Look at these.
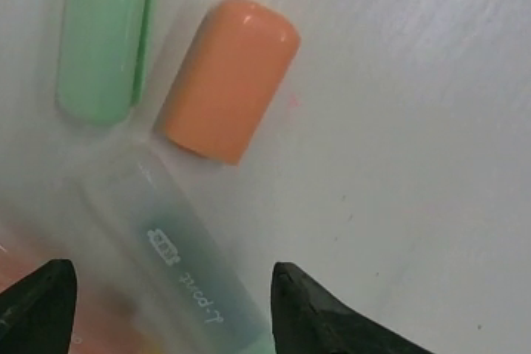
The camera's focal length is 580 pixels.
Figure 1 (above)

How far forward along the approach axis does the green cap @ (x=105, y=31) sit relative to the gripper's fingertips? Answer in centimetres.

4.2 centimeters

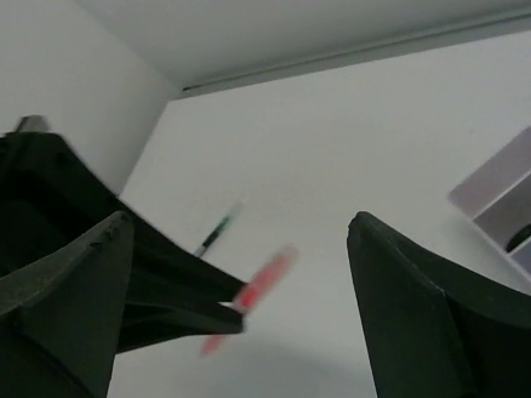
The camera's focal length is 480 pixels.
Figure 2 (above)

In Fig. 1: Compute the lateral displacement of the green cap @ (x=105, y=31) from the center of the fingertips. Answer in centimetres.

Left 1.6 centimeters

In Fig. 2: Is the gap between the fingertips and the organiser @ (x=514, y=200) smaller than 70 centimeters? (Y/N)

Y

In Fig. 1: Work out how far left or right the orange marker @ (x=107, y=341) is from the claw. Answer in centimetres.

Left 2.1 centimeters

